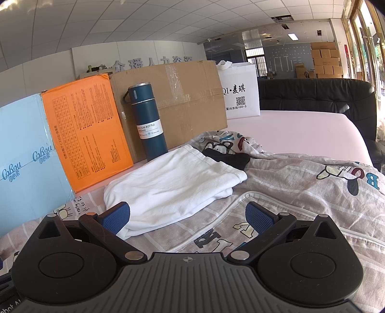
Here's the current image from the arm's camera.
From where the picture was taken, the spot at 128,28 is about 295.9 centimeters away.
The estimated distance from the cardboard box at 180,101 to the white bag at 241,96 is 34.2 centimeters.
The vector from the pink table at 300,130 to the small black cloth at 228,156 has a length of 35.2 centimeters.
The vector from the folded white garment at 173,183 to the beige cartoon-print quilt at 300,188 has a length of 21.4 centimeters.
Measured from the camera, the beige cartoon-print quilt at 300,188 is 20.4 centimeters away.
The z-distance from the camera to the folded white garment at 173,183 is 32.4 centimeters.
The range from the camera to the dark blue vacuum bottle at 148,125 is 44.8 centimeters.
